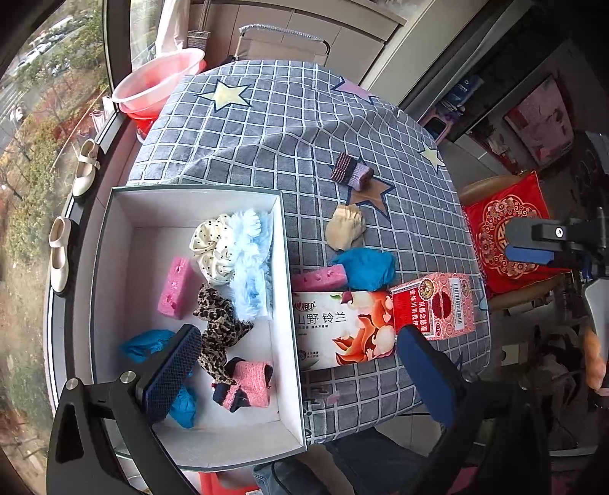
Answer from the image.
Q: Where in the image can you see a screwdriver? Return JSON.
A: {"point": null}
